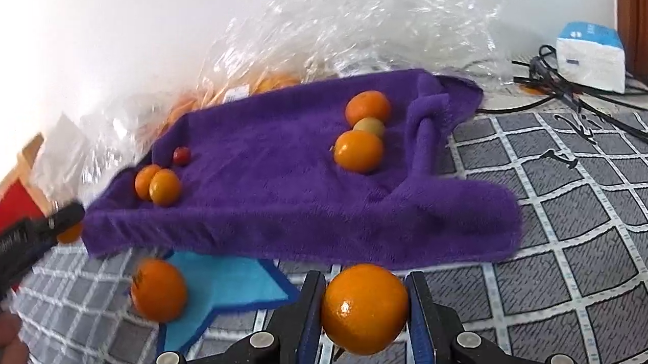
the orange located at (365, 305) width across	3 centimeters
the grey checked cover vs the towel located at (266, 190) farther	the towel
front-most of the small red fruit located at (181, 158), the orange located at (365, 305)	the orange
